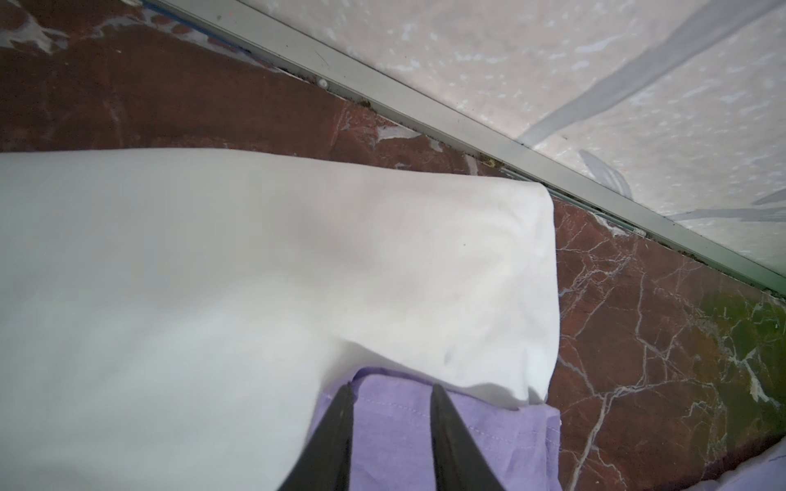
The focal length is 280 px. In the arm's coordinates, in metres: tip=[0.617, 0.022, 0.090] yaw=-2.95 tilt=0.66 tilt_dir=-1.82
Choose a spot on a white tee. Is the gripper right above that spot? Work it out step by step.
White tee: pixel (254, 254)
Spot straight below the gripper: (361, 367)
Gap right in the image ≈ -0.050 m
Gap up in the image ≈ 0.050 m
Image right, in the arm's axes = (cos(yaw), sin(yaw)) = (cos(-2.95), sin(-2.95)) = (-0.982, -0.190)
Image up, in the arm's axes = (-sin(yaw), cos(yaw)) = (0.190, -0.982)
Move = gap right × image right + gap up × image up = -0.050 × (-0.982, -0.190) + 0.050 × (0.190, -0.982) = (0.059, -0.040) m
New position = tip + move = (0.617, 0.022) + (0.059, -0.040) = (0.676, -0.018) m
Length of the move = √(0.059² + (-0.040)²) = 0.071 m
Lined up (within 0.02 m)? 0.071 ≥ 0.02, so no
